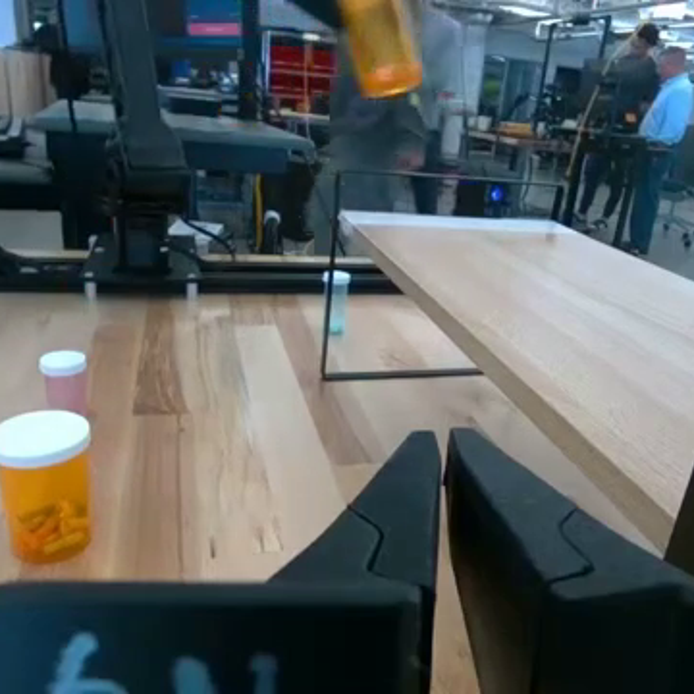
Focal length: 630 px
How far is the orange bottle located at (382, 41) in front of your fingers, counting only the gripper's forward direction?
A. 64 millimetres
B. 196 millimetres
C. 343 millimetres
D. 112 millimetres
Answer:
C
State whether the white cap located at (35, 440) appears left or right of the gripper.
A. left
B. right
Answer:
A
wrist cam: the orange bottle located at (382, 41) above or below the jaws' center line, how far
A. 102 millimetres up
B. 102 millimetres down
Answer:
A
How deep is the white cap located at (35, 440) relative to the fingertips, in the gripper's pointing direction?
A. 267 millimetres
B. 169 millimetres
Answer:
B
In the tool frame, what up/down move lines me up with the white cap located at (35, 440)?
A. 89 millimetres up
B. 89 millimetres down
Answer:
B
